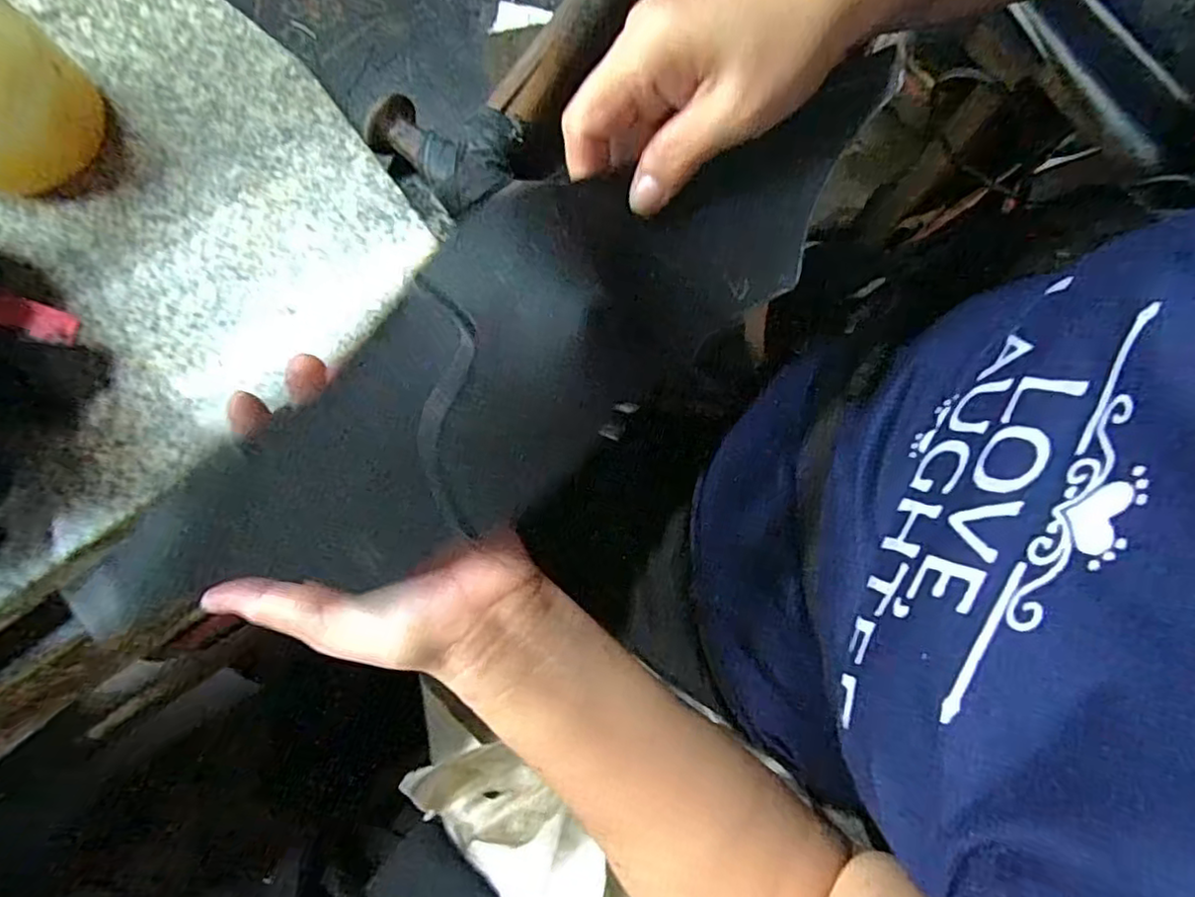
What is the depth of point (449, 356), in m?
0.23
